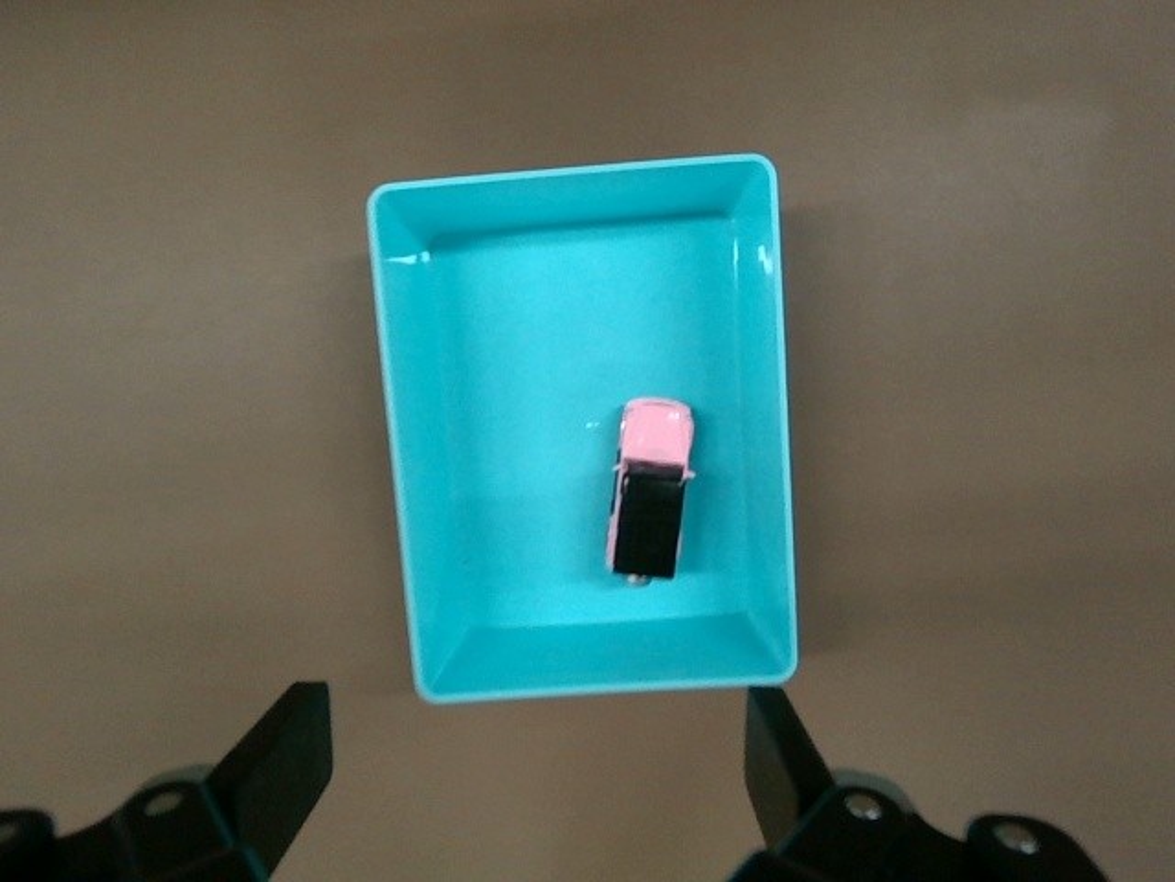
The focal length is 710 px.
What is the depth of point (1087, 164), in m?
0.505
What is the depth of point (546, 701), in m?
0.554
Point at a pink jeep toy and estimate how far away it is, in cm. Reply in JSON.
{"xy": [650, 486], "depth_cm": 48.0}
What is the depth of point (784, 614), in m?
0.449
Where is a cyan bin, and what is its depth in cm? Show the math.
Position in the image: (571, 171)
Edges: (570, 168), (601, 690)
Span in pixels = √((601 - 570)² + (690 - 168)²) = 523 px
Actual span ≈ 31.8 cm
Depth = focal length · actual span / span in pixels = 710 · 31.8 / 523 = 43.2 cm
